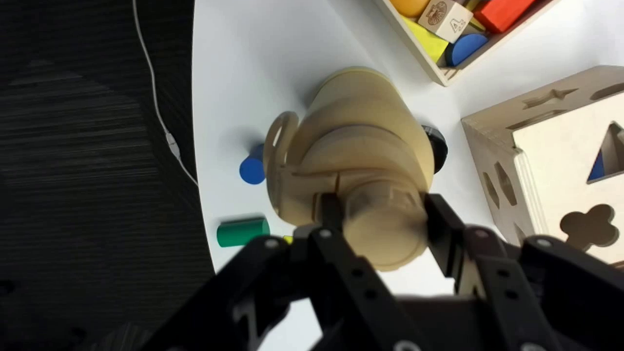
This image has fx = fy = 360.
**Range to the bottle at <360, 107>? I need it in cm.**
19.8 cm

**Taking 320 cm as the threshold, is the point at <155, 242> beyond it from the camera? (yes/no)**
no

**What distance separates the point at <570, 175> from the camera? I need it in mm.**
260 mm

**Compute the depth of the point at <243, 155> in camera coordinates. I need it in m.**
0.425 m

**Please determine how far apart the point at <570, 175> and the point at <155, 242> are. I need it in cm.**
141.7 cm

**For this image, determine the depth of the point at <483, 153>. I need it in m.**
0.340 m

